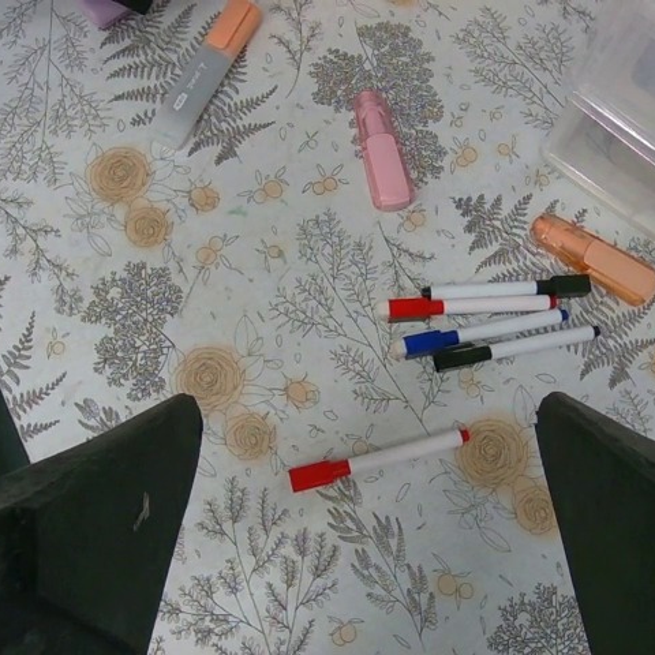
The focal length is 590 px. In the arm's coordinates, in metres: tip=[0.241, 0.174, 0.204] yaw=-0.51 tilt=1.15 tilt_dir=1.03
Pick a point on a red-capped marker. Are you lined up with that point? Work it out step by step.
Red-capped marker: pixel (319, 474)
Going straight down, the gripper lands at: (353, 459)
Gap right in the image ≈ -0.018 m
Gap up in the image ≈ -0.008 m
Image right, in the arm's axes = (cos(yaw), sin(yaw)) = (cos(-0.51), sin(-0.51)) = (0.873, -0.488)
Image up, in the arm's axes = (-sin(yaw), cos(yaw)) = (0.488, 0.873)
Move = gap right × image right + gap up × image up = -0.018 × (0.873, -0.488) + (-0.008) × (0.488, 0.873) = (-0.020, 0.002) m
Goal = tip + move = (0.241, 0.174) + (-0.020, 0.002) = (0.221, 0.176) m
Distance to move = √((-0.020)² + 0.002²) = 0.02010 m
Lined up (within 0.02 m)? 0.02010 ≥ 0.02, so no
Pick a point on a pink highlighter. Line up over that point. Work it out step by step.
Pink highlighter: pixel (388, 176)
Going straight down, the gripper lands at: (353, 459)
Gap right in the image ≈ 0.021 m
Gap up in the image ≈ 0.174 m
Image right, in the arm's axes = (cos(yaw), sin(yaw)) = (cos(-0.51), sin(-0.51)) = (0.873, -0.488)
Image up, in the arm's axes = (-sin(yaw), cos(yaw)) = (0.488, 0.873)
Move = gap right × image right + gap up × image up = 0.021 × (0.873, -0.488) + 0.174 × (0.488, 0.873) = (0.103, 0.142) m
Goal = tip + move = (0.241, 0.174) + (0.103, 0.142) = (0.344, 0.316) m
Distance to move = √(0.103² + 0.142²) = 0.175 m
Lined up already (within 0.02 m)? 0.175 ≥ 0.02, so no
